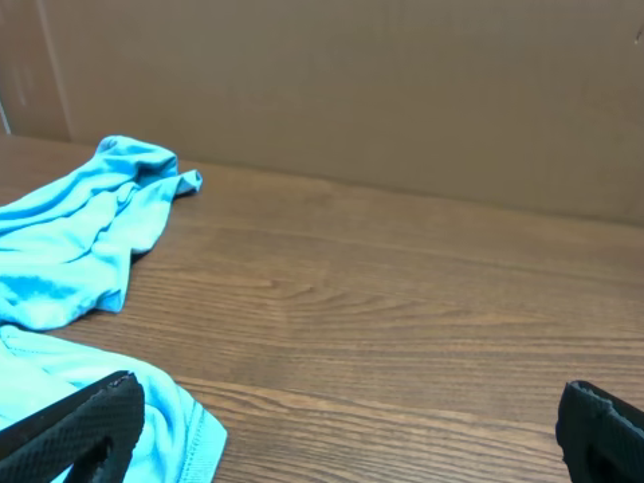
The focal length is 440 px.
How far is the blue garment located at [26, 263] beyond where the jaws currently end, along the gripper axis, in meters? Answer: 0.234
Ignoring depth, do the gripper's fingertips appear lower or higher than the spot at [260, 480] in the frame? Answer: higher
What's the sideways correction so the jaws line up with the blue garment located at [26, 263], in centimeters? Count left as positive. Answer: 26.4
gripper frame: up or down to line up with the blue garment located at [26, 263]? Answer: down
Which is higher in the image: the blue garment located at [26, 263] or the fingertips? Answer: the blue garment located at [26, 263]
